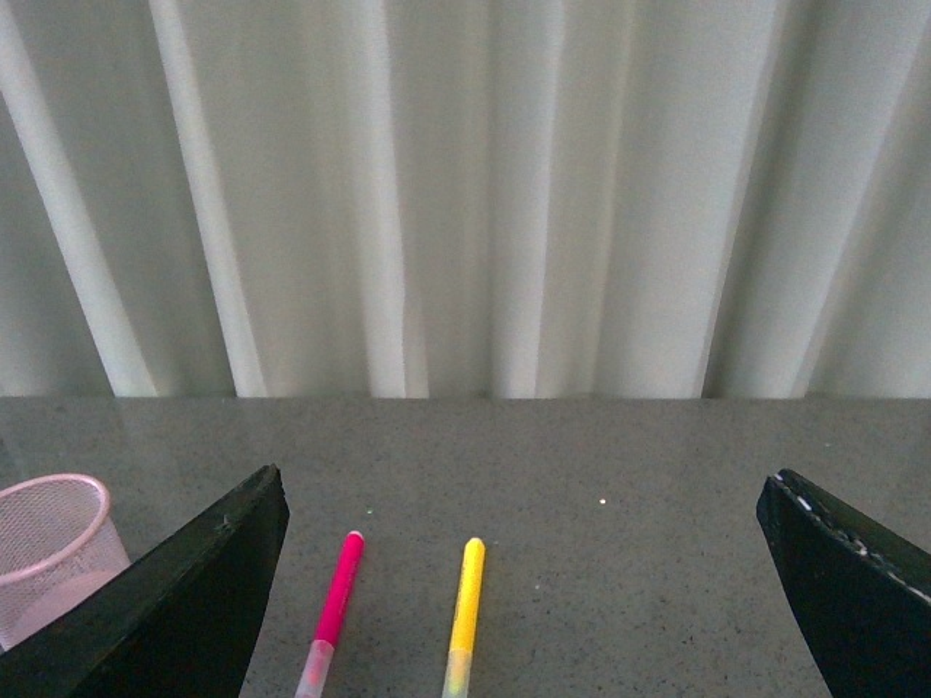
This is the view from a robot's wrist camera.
- To set a block down between the cup at pixel (73,556) and the pink pen at pixel (341,588) in the image, which side of the pink pen at pixel (341,588) should it go on, left or right?
- Left.
- From the camera's view, which side of the pink pen at pixel (341,588) should you push, left or right, to slide it toward the cup at pixel (73,556)?
- Right.
